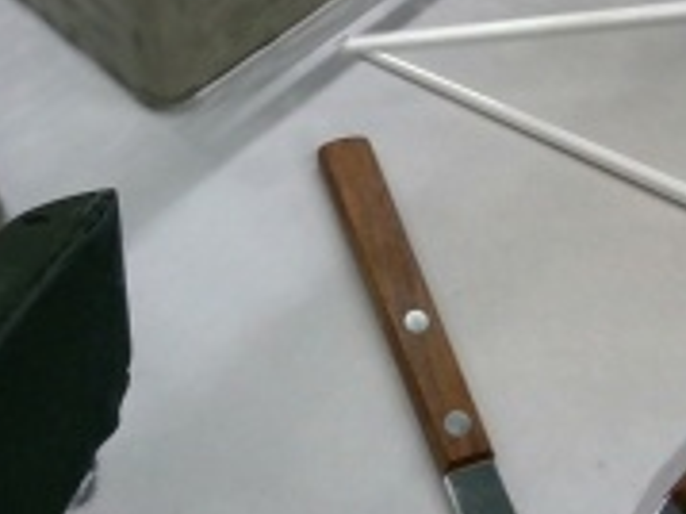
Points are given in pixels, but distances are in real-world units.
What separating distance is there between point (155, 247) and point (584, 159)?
0.441ft

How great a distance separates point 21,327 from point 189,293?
14.9cm

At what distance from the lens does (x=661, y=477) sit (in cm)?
20.9

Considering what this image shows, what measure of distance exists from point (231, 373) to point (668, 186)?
0.474 ft

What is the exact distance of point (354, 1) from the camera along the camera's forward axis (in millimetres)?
285

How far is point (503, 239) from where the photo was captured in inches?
9.47

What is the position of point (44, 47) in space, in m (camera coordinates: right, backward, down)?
(-0.093, -0.258, -0.066)

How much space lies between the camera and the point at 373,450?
0.206 m

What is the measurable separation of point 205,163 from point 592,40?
146 mm

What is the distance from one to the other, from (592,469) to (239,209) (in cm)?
11.6

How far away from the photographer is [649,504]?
0.205m

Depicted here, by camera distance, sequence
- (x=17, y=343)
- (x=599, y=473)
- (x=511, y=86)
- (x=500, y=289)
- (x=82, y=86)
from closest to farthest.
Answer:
1. (x=17, y=343)
2. (x=599, y=473)
3. (x=500, y=289)
4. (x=82, y=86)
5. (x=511, y=86)

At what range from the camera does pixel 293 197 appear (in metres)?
0.240

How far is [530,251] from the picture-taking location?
24.0 centimetres

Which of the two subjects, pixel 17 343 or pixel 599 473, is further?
pixel 599 473

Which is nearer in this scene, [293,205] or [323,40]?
[293,205]

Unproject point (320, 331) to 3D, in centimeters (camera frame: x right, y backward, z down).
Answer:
(-0.6, -22.0, 1.9)

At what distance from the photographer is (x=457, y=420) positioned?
0.663 ft

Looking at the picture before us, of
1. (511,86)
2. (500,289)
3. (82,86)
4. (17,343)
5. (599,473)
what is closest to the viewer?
(17,343)

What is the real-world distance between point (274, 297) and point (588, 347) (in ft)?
0.281

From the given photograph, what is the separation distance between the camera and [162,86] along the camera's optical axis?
24.2 centimetres

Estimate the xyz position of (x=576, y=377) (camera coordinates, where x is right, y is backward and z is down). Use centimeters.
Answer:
(6.2, -22.1, 3.1)

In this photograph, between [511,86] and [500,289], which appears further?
[511,86]
